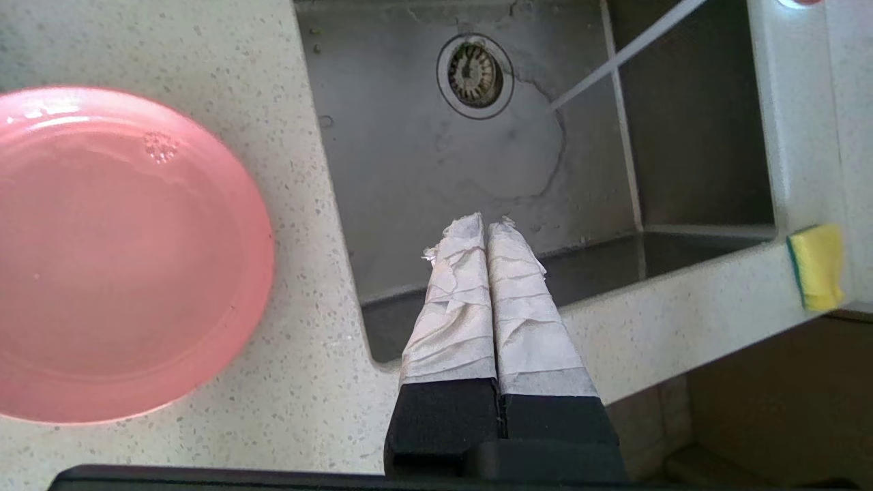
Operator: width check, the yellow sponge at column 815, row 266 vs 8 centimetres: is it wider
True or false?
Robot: false
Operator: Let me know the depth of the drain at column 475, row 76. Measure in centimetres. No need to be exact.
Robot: 62 centimetres
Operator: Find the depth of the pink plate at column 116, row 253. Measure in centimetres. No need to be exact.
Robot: 28 centimetres
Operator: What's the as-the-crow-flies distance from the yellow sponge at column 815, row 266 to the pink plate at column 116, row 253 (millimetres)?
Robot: 658 millimetres
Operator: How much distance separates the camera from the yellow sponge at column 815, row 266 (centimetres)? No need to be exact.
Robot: 49 centimetres
